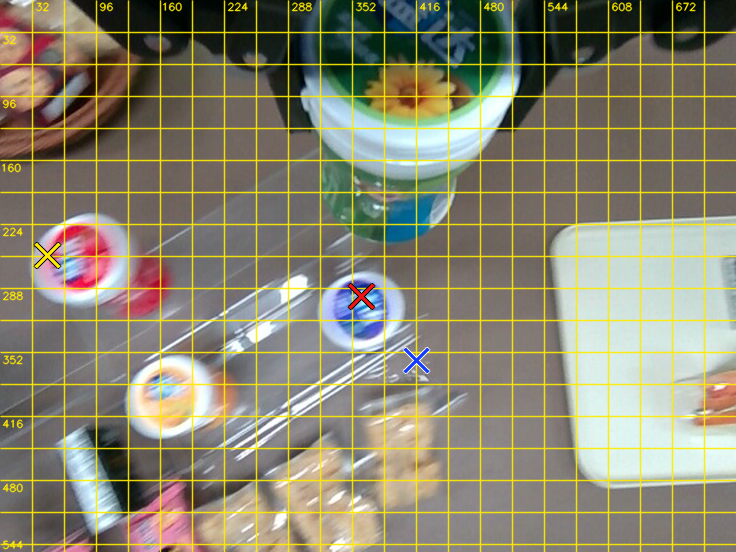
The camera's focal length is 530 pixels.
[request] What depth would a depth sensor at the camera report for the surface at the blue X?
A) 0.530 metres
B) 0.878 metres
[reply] A
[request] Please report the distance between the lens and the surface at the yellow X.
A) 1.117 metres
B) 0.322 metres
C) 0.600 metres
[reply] B
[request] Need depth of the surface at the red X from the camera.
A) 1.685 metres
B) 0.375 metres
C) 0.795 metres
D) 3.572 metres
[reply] B
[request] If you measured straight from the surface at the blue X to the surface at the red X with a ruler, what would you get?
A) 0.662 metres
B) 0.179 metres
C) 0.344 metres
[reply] B
